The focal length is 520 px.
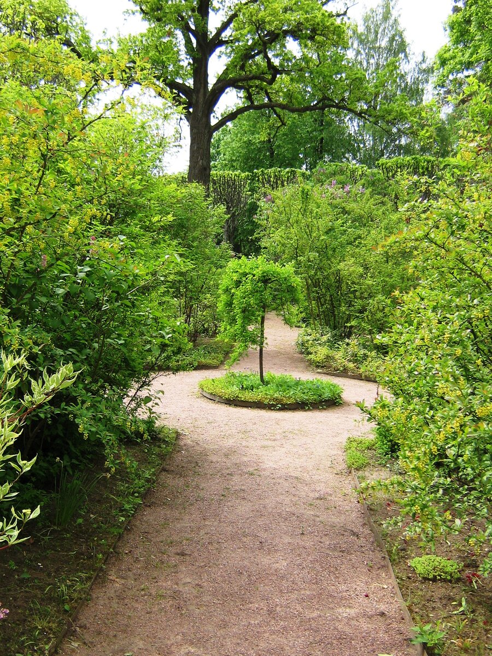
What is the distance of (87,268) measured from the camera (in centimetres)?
285

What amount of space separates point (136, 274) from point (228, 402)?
5152 millimetres

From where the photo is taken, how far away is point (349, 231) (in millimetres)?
12711

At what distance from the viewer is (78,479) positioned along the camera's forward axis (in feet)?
12.2

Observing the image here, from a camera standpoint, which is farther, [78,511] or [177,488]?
[177,488]

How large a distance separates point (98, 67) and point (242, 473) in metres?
3.71

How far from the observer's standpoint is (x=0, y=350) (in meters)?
2.18

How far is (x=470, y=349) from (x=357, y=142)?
33.3 meters

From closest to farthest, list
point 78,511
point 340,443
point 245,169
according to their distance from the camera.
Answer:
point 78,511, point 340,443, point 245,169

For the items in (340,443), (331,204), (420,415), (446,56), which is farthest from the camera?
(446,56)

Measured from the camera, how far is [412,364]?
9.96ft

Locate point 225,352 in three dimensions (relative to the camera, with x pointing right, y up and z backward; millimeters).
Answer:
(-493, -585, -12438)

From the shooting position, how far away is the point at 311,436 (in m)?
6.52

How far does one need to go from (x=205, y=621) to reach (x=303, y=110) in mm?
16172

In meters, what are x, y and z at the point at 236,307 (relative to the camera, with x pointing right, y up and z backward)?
(-0.15, 0.33, -8.31)

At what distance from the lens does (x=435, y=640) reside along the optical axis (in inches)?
99.3

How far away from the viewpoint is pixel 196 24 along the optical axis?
585 inches

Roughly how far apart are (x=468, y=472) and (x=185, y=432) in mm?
4069

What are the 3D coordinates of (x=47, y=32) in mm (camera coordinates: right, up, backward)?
(-5476, 8143, -14242)

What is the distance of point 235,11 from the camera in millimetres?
15148

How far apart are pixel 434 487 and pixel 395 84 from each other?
35167 mm

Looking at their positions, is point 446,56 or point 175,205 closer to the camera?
point 175,205

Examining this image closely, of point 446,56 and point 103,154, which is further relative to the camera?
point 446,56
